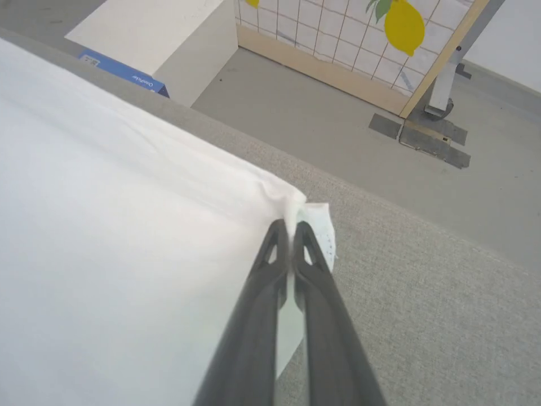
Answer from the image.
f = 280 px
Give me the direct distance from the spot at pixel 448,201 to the spot at pixel 265,163.
a. 543 mm
b. 1050 mm
c. 2031 mm

a

Give me the direct distance from the spot at pixel 70,23 to the spot at pixel 24,80.
a. 1627 mm
b. 849 mm

b

Give me the direct distance from the spot at pixel 513,366 to the spot at pixel 21,351.
a. 158 mm
b. 88 mm
c. 285 mm

c

Need the closer of the spot at pixel 448,201 and the spot at pixel 513,366 to the camera.
a. the spot at pixel 513,366
b. the spot at pixel 448,201

a

how far away is the spot at pixel 24,80 from the camera in this shot
a. 192 mm
b. 92 mm

a

Looking at this photo, what's the depth of the spot at pixel 70,23?
a. 224 mm
b. 1504 mm
c. 797 mm
d. 422 mm

c

Estimate the depth separation of the spot at pixel 230,51 relative to the spot at pixel 21,351.
a. 597 mm
b. 328 mm
c. 1088 mm

a

What's the camera depth reading for the spot at pixel 265,163?
a. 110 mm
b. 229 mm
c. 53 mm

b

